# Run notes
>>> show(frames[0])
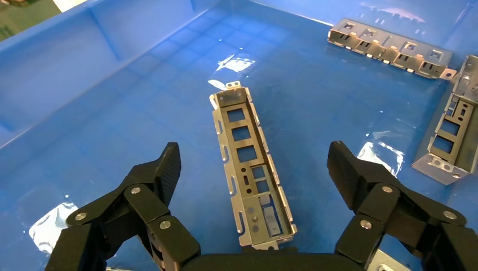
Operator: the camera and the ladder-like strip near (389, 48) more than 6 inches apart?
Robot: yes
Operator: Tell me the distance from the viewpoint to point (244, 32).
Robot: About 11.5 inches from the camera.
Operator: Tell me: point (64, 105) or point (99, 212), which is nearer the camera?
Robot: Point (99, 212) sits closer.
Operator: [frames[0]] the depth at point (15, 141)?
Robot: Close to 8.9 inches.
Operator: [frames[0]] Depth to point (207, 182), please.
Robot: Maybe 7.5 inches.
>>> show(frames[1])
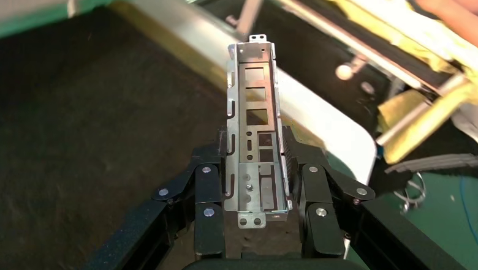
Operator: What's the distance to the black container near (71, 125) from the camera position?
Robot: 12.0 inches, roughly.
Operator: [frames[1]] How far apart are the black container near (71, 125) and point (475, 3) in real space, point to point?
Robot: They're about 57.9 inches apart.
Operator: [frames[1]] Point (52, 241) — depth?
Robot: Depth: 9.7 inches.
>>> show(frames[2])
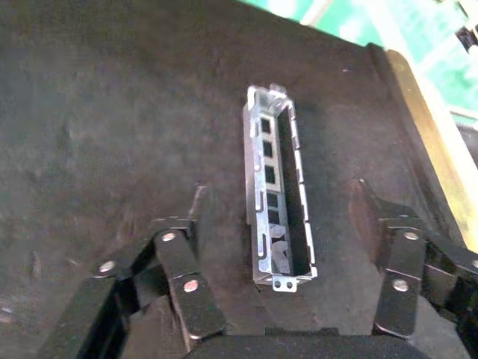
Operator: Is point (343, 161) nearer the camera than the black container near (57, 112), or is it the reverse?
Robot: The black container near (57, 112) is nearer the lens.
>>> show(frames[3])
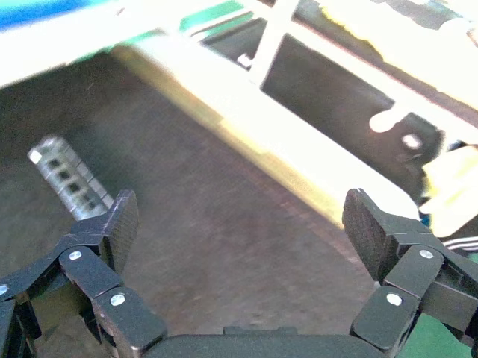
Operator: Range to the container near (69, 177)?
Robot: The depth is 12.9 inches.
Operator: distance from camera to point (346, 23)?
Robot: About 35.0 inches from the camera.
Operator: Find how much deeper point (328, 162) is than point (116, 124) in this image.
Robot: 5.4 inches behind.
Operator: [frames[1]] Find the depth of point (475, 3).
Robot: It's 42.0 inches away.
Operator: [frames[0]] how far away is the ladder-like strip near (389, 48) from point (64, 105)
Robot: approx 13.1 inches
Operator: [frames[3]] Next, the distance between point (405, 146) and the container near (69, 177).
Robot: 52.7 inches
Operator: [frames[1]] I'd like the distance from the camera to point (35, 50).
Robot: It's roughly 13.2 inches from the lens.
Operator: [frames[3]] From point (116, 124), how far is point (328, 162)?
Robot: The distance is about 12.9 inches.
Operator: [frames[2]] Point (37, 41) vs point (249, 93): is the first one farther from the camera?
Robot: no
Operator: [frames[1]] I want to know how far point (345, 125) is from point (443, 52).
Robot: I'd say 19.3 inches.
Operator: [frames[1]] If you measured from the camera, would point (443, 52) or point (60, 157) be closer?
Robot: Point (60, 157) is nearer.
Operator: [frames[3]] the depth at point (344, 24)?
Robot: Its depth is about 35.2 inches.
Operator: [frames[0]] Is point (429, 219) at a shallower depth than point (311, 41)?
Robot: yes
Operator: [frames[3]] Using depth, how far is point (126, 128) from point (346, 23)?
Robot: approx 29.3 inches
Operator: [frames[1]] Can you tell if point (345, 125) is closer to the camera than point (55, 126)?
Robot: no
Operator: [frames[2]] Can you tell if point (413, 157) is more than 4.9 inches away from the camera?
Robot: yes
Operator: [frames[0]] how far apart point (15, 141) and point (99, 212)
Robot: About 7.9 inches, straight-line.
